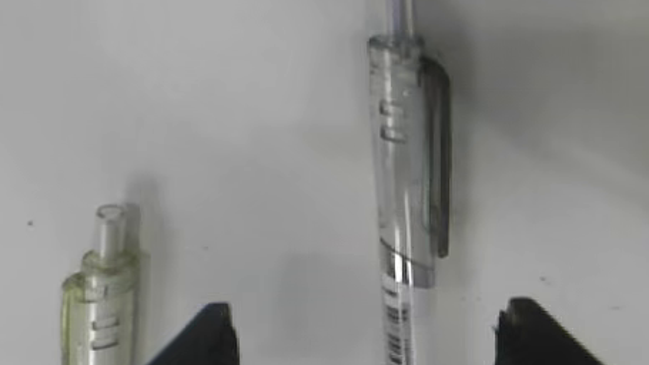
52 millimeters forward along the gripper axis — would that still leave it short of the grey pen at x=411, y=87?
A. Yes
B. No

B

